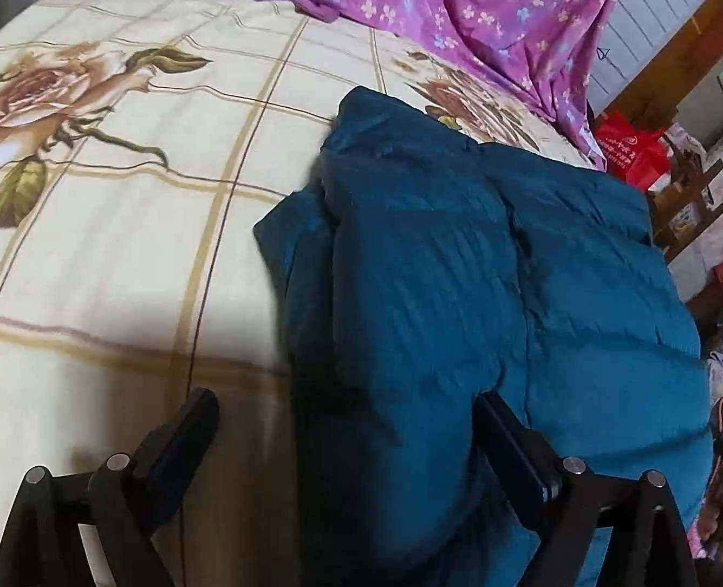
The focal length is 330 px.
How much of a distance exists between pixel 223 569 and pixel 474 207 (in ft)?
0.597

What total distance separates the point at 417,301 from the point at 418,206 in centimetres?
4.7

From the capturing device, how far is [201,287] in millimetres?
131

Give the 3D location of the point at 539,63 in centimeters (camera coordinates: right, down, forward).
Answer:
(55.2, -71.3, 73.5)

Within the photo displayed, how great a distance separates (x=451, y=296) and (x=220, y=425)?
0.096m

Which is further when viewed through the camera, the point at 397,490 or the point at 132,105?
the point at 132,105

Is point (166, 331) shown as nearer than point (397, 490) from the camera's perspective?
No

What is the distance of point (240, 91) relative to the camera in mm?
210

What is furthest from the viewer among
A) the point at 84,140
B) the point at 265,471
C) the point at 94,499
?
the point at 84,140

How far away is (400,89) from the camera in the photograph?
32.9 cm

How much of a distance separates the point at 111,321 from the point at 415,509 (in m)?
0.130

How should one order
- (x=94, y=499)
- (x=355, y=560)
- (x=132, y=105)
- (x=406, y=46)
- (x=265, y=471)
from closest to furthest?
(x=94, y=499) → (x=355, y=560) → (x=265, y=471) → (x=132, y=105) → (x=406, y=46)

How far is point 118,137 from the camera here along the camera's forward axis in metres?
0.146

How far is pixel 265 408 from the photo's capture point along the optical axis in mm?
120

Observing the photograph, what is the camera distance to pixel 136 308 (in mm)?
114

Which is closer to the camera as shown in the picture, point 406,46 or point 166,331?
point 166,331

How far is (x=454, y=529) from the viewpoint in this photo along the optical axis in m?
0.082

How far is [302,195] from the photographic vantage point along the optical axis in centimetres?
14.9

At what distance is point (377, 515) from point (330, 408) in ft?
0.124

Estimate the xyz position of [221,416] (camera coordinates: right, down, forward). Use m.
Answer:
(-0.052, 0.046, 0.111)

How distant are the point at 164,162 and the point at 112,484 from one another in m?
0.164

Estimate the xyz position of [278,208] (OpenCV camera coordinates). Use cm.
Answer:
(-3.9, -4.1, 15.1)

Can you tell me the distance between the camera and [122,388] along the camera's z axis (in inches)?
3.85
